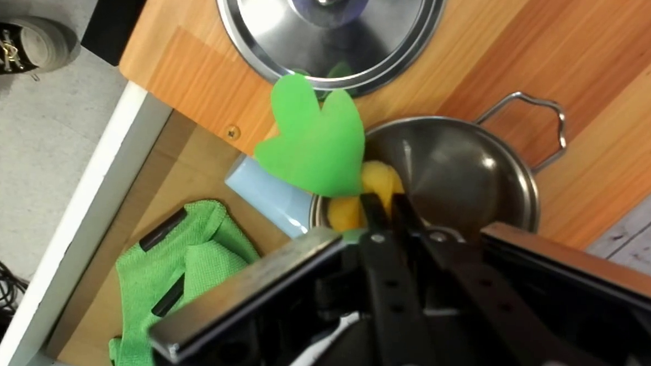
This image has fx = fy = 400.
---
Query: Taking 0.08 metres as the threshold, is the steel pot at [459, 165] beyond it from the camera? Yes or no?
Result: Yes
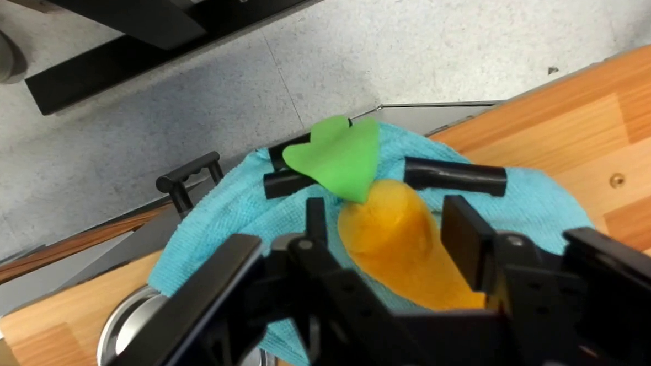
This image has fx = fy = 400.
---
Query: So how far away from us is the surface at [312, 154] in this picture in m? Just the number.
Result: 0.199
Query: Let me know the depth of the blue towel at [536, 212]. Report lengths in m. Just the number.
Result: 0.203
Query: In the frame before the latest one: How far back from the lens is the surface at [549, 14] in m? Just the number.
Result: 0.169
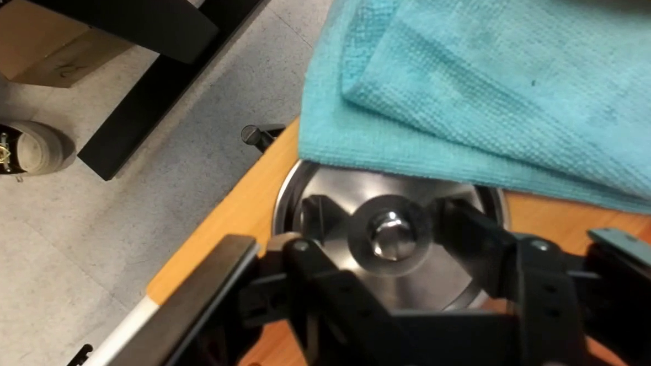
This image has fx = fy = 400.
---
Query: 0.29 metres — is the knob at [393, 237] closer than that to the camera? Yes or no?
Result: Yes
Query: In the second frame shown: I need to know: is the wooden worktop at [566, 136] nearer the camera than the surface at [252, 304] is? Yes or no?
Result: No
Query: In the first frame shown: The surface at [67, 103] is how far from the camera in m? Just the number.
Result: 0.795
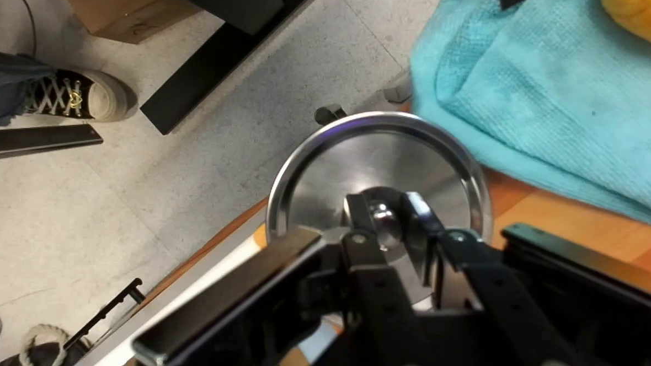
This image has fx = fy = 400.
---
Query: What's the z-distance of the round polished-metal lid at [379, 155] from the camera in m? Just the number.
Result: 0.180
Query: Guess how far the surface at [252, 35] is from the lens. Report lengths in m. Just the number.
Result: 0.685
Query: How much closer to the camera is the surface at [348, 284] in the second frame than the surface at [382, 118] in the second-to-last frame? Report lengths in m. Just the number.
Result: 0.061
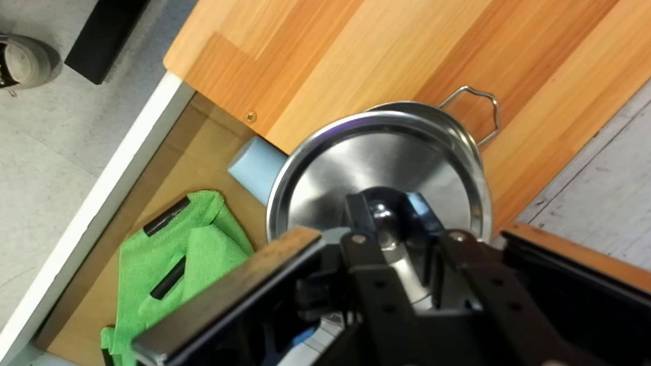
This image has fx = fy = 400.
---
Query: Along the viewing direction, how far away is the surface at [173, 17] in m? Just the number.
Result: 0.754
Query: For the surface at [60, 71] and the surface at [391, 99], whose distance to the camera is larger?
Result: surface at [60, 71]
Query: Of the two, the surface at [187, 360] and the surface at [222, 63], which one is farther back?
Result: surface at [222, 63]
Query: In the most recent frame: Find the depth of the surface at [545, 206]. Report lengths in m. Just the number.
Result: 0.265
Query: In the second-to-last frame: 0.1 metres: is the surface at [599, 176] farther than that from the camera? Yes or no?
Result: Yes
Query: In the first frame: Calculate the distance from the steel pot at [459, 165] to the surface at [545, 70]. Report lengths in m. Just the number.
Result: 0.056
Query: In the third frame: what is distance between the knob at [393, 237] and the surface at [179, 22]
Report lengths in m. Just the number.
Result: 0.477
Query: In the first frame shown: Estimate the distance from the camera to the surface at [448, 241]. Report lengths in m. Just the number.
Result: 0.126
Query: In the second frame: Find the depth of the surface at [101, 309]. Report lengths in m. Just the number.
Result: 0.224
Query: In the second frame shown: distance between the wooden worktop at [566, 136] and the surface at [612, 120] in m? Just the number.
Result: 0.025
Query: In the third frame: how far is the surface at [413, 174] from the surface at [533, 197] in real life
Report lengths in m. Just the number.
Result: 0.054
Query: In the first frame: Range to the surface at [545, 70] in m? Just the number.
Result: 0.178
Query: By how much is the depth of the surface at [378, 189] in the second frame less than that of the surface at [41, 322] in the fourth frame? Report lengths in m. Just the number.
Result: 0.750
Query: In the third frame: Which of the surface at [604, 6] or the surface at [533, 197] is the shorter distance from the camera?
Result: surface at [604, 6]
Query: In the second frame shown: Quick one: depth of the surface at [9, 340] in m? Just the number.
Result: 0.225
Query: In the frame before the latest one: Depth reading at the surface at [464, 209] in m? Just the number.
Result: 0.183
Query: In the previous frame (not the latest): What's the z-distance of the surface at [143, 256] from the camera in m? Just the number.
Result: 0.875
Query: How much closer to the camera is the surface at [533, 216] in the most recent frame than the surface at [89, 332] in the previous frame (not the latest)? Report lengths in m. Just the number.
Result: 0.526
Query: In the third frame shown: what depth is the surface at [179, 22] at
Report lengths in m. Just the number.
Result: 0.523
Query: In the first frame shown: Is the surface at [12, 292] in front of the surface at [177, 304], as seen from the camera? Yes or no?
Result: No
